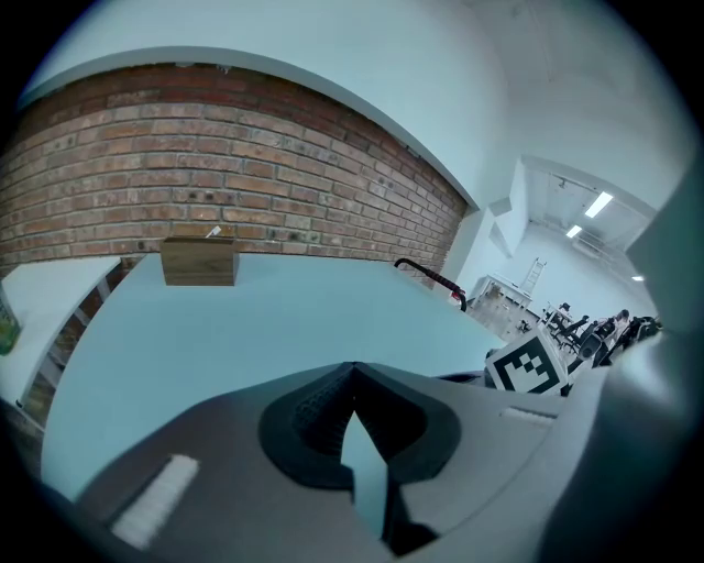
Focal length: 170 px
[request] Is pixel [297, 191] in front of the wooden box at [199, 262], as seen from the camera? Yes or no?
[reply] no
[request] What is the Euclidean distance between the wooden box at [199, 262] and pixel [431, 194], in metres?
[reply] around 1.240 metres
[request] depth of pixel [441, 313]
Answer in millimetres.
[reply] around 580 millimetres
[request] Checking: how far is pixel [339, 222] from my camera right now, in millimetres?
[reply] around 740 millimetres
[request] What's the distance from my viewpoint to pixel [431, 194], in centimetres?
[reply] around 97.3 centimetres
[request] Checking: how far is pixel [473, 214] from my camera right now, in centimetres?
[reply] around 127.5 centimetres
